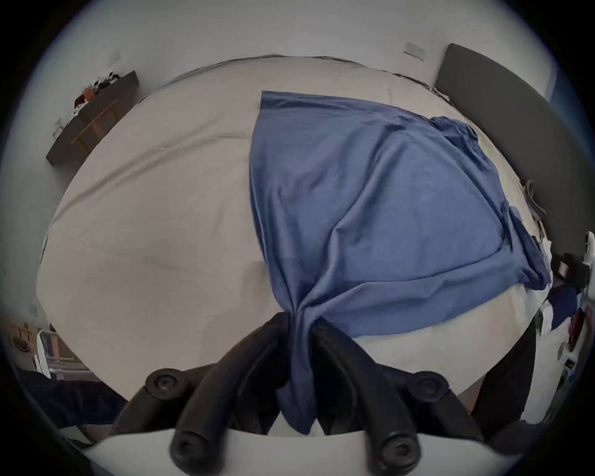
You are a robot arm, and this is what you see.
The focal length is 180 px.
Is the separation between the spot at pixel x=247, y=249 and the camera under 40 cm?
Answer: yes
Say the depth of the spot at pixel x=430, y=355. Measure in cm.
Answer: I'd say 12.1 cm.
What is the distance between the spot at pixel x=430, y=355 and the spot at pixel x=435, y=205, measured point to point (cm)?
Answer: About 19.5 cm, straight-line.
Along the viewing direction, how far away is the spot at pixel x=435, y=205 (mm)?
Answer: Depth: 201 mm.
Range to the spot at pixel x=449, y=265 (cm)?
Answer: About 15.7 cm.
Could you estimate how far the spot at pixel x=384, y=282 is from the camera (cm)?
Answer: The camera is 14.5 cm from the spot at pixel x=384, y=282.
